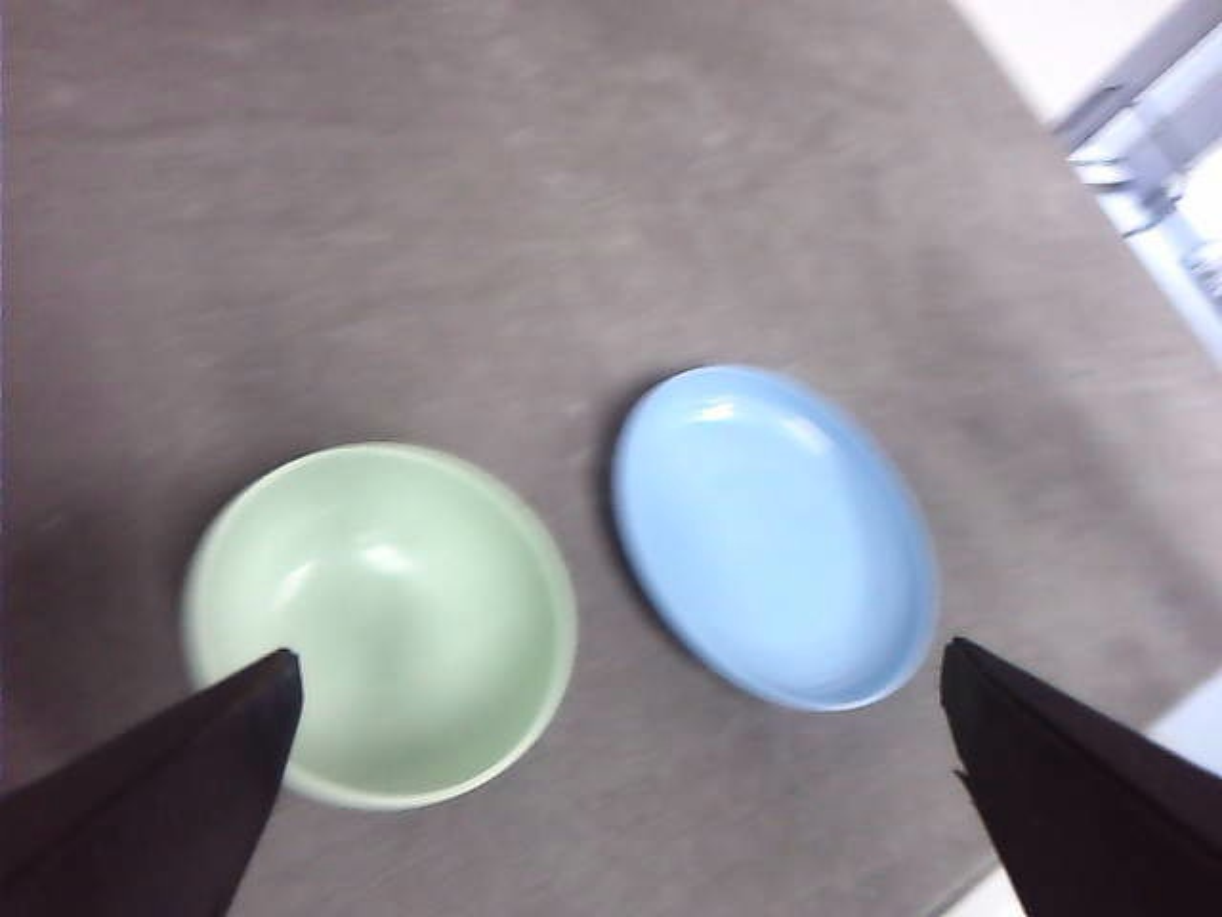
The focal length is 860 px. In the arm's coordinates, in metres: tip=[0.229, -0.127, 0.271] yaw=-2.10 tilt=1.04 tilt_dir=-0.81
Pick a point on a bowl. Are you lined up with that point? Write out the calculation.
Bowl: pixel (382, 619)
Spot straight below the gripper: below the picture
Offset right in the picture ~ -0.004 m
Offset up in the picture ~ 0.109 m
Picture right, in the arm's axes = (cos(yaw), sin(yaw)) = (cos(-2.10), sin(-2.10)) = (-0.505, -0.863)
Picture up, in the arm's axes = (-sin(yaw), cos(yaw)) = (0.863, -0.505)
Move = offset right * picture right + offset up * picture up = -0.004 * (-0.505, -0.863) + 0.109 * (0.863, -0.505) = (0.096, -0.052) m
Goal = tip + move = (0.229, -0.127) + (0.096, -0.052) = (0.325, -0.179) m
Length of the move = sqrt(0.096**2 + (-0.052)**2) = 0.109 m
Lined up (within 0.02 m)? 0.109 >= 0.02, so no
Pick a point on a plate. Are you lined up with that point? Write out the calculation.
Plate: pixel (774, 533)
Spot straight below the gripper: below the picture
Offset right in the picture ~ 0.201 m
Offset up in the picture ~ 0.200 m
Picture right, in the arm's axes = (cos(yaw), sin(yaw)) = (cos(-2.10), sin(-2.10)) = (-0.505, -0.863)
Picture up, in the arm's axes = (-sin(yaw), cos(yaw)) = (0.863, -0.505)
Move = offset right * picture right + offset up * picture up = 0.201 * (-0.505, -0.863) + 0.200 * (0.863, -0.505) = (0.071, -0.274) m
Goal = tip + move = (0.229, -0.127) + (0.071, -0.274) = (0.300, -0.401) m
Length of the move = sqrt(0.071**2 + (-0.274)**2) = 0.283 m
Lined up (within 0.02 m)? 0.283 >= 0.02, so no
